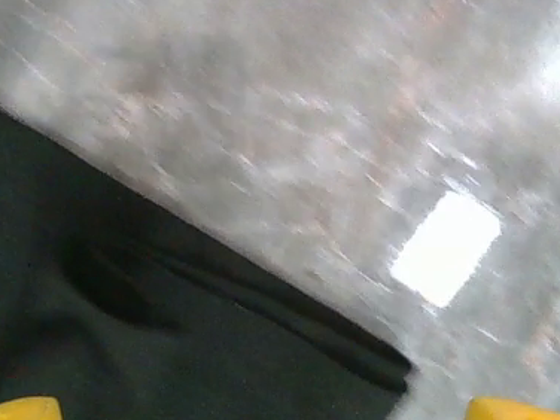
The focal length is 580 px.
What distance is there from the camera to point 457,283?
17.7 cm

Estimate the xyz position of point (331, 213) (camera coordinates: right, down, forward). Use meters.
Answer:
(0.015, 0.001, 0.166)

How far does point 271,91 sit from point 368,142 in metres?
0.031

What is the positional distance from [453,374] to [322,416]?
0.043 metres

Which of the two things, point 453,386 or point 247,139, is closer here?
point 247,139

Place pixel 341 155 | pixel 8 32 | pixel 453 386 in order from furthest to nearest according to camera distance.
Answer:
pixel 453 386
pixel 341 155
pixel 8 32

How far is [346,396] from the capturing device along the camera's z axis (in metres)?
0.179

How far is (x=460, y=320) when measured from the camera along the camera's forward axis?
7.09 inches

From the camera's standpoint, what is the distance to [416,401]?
18.4 cm

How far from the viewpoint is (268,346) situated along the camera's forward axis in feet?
0.563

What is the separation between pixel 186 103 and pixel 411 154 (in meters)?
0.064

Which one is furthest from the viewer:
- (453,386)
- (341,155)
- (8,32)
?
(453,386)

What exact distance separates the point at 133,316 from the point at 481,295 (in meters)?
0.104

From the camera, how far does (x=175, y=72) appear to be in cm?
15.1

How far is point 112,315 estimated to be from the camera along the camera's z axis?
0.162m

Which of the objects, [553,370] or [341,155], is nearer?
[341,155]

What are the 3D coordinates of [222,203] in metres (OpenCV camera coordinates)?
(-0.016, -0.002, 0.161)

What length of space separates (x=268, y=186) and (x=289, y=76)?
0.030 metres

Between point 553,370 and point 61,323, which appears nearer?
point 61,323

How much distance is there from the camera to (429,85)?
6.39 inches

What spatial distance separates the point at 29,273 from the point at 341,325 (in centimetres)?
9.0

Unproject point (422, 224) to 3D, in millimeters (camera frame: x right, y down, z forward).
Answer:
(41, 4, 171)

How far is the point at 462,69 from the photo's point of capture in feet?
0.533
